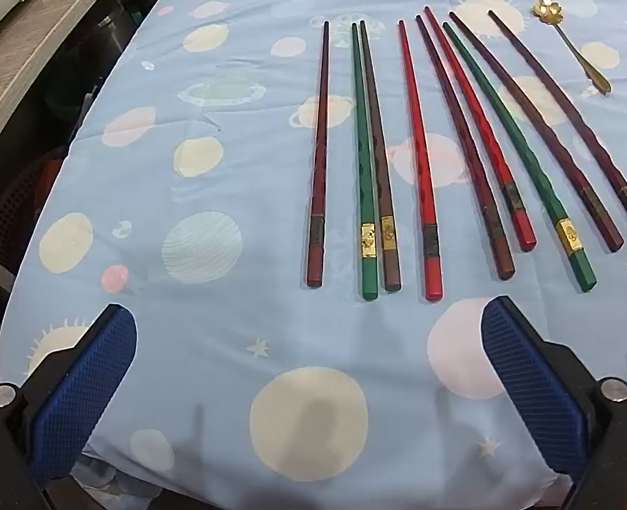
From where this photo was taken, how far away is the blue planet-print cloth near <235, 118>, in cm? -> 28.3 centimetres
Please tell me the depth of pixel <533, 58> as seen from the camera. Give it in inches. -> 10.2 inches
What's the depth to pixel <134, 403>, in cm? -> 19.5 centimetres
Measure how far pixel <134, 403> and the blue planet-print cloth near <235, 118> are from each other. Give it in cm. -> 19.8 centimetres
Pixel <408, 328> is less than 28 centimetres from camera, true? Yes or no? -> yes
